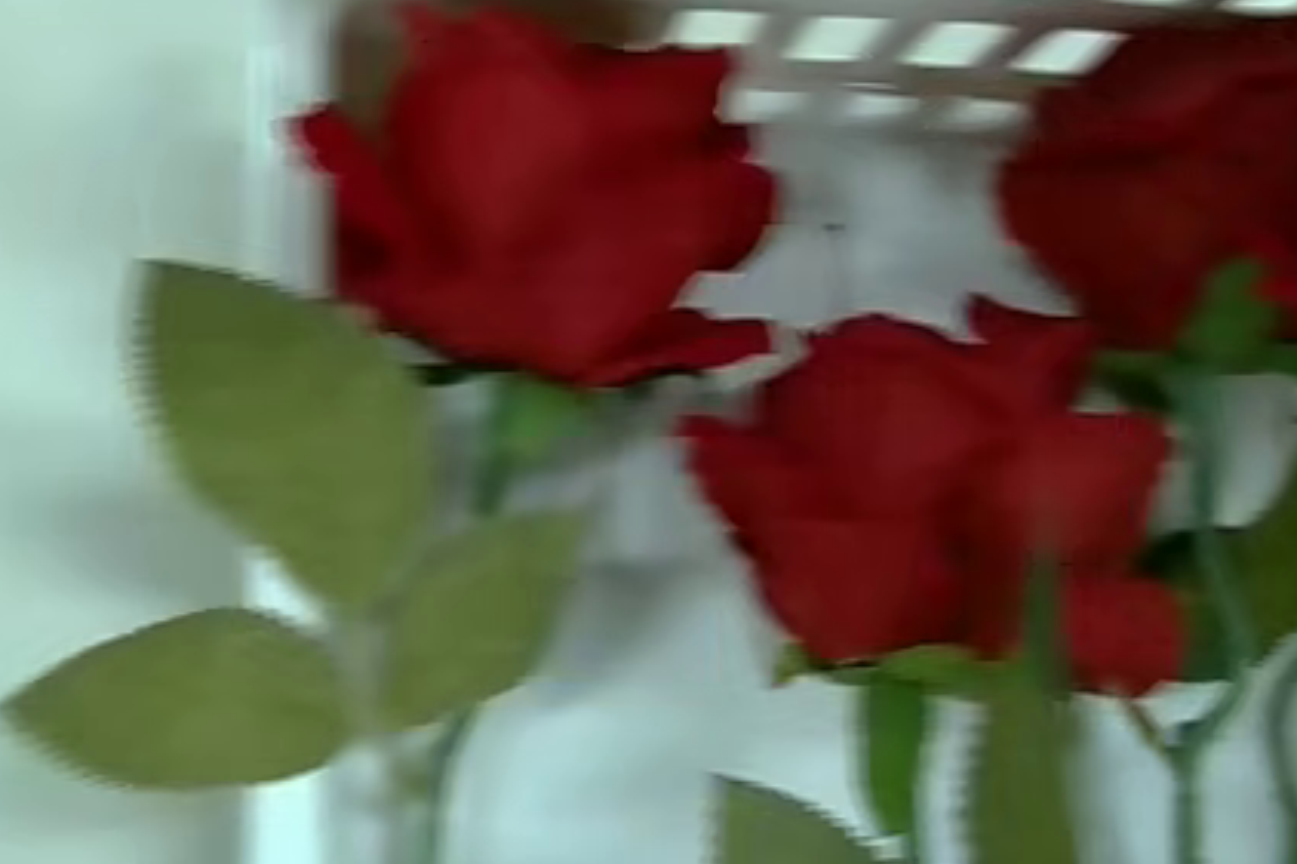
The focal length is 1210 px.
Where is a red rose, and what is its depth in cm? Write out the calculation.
Pixel: (496, 186)
Endpoints: (301, 147), (759, 241)
Apparent size = √((759 − 301)² + (241 − 147)²) = 468 px
True size ≈ 8.0 cm
Depth = focal length × true size / apparent size = 1210 × 8.0 / 468 = 20.7 cm
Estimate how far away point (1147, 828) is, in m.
0.274
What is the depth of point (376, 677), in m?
0.212
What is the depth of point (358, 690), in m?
0.212
